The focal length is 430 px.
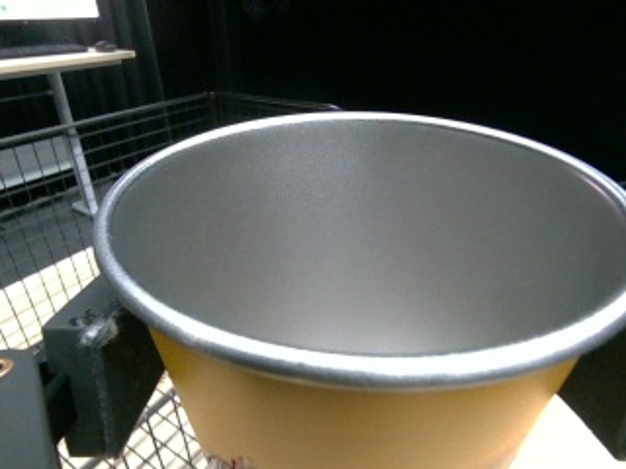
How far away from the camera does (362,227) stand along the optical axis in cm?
9.8

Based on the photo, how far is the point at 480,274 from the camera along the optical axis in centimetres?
8.6

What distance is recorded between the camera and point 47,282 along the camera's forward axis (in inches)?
16.48

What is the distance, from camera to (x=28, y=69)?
1371mm

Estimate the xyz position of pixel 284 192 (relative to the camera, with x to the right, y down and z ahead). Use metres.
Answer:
(-0.006, -0.009, 0.090)

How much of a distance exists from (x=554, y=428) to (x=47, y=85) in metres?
2.330

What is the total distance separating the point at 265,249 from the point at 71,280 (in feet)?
1.341

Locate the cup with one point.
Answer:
[372,284]

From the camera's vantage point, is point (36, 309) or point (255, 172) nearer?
point (255, 172)

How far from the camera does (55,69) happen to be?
1.442 meters

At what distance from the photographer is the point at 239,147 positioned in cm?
8.2

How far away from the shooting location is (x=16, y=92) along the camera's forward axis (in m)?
1.853

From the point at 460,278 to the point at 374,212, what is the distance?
23 mm

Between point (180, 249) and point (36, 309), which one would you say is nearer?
point (180, 249)

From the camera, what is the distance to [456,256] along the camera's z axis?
0.090m

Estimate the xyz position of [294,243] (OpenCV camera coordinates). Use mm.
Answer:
(-4, 2, 97)

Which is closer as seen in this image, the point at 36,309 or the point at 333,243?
the point at 333,243

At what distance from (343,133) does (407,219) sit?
0.024 meters
